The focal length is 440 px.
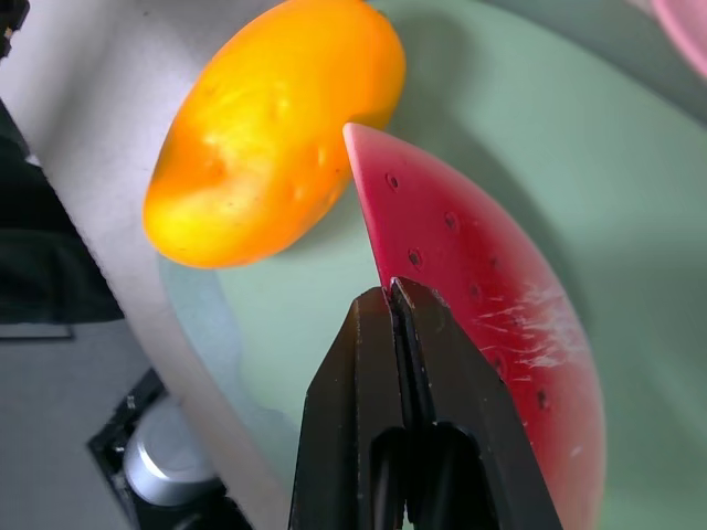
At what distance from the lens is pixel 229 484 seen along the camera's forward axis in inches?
7.76

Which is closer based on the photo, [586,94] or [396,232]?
[396,232]

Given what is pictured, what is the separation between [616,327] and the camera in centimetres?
13.8

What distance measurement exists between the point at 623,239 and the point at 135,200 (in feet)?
0.695

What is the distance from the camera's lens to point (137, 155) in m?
0.218

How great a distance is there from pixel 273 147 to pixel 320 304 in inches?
2.75

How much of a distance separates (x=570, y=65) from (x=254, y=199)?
11.3 cm

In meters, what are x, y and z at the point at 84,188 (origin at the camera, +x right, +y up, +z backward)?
(-0.142, 0.040, -0.233)

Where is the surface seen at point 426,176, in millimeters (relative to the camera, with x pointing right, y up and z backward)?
(22, 24, -120)

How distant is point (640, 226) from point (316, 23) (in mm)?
117

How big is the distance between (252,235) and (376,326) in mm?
78

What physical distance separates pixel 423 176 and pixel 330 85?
0.127 ft

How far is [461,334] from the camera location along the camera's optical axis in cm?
7.2

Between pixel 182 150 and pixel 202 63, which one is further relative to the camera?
pixel 202 63

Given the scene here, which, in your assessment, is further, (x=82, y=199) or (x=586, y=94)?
(x=82, y=199)

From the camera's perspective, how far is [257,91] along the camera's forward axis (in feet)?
0.403

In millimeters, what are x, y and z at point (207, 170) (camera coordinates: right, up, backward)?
(-42, 28, -131)

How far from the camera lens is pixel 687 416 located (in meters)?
0.130

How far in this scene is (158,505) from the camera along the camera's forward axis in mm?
342

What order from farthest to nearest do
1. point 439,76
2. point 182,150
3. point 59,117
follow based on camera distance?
point 59,117 → point 439,76 → point 182,150

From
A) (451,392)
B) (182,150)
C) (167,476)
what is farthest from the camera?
(167,476)

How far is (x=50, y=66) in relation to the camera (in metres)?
0.246

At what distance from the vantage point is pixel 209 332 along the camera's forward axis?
0.648 ft
